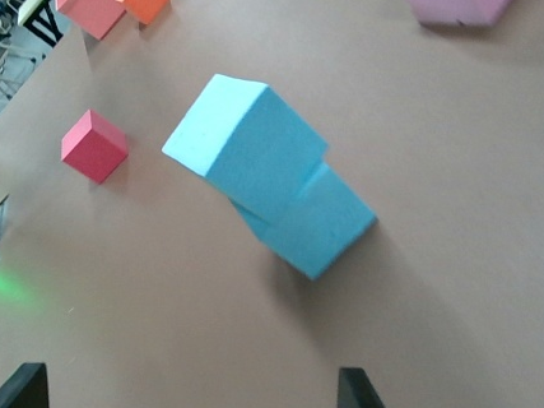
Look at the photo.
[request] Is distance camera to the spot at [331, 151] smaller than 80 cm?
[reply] Yes.
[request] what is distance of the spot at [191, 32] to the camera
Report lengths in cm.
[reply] 71.1 cm, roughly.
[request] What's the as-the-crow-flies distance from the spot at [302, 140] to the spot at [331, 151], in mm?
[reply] The distance is about 111 mm.
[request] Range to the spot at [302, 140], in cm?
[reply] Around 28.4 cm.
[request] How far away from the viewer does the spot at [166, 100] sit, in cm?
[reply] I'd say 64.8 cm.
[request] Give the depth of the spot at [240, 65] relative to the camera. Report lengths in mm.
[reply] The camera is 563 mm from the spot at [240, 65].
